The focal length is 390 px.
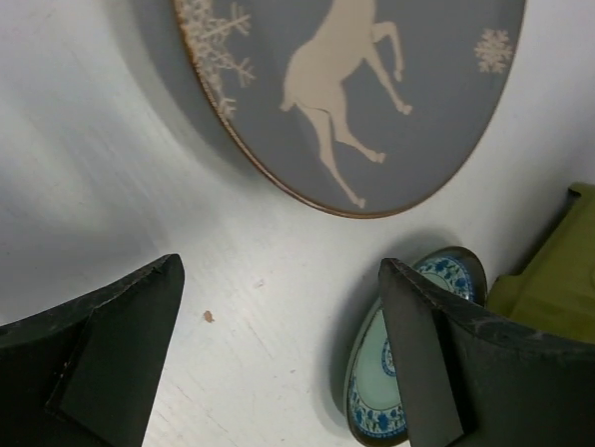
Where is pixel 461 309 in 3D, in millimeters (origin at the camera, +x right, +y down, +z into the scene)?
(39, 20, 93)

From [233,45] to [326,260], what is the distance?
0.395 ft

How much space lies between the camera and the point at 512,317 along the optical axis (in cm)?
32.8

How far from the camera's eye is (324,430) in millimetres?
257

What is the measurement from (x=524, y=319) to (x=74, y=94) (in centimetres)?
34.6

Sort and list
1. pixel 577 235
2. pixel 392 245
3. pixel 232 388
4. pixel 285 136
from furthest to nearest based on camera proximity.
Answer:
1. pixel 577 235
2. pixel 392 245
3. pixel 232 388
4. pixel 285 136

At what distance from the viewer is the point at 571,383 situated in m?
0.049

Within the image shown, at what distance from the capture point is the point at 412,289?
107 mm

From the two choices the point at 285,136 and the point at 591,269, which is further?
the point at 591,269

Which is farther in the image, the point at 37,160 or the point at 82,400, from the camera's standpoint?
the point at 37,160

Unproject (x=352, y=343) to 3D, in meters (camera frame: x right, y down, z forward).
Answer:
(0.035, 0.076, 0.250)

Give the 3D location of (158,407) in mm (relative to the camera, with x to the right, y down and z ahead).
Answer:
(-63, 84, 177)

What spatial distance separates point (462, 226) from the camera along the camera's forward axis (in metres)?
0.294

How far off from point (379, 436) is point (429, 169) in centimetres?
18.8

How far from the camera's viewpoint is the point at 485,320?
85mm

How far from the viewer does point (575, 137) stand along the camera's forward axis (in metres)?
0.377

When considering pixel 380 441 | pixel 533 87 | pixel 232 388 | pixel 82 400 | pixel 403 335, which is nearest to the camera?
pixel 82 400

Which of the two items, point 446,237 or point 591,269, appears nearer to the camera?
point 446,237

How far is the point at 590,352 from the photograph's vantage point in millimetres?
44

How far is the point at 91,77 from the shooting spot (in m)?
0.129

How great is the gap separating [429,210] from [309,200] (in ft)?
0.420

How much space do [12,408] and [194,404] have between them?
13.9cm
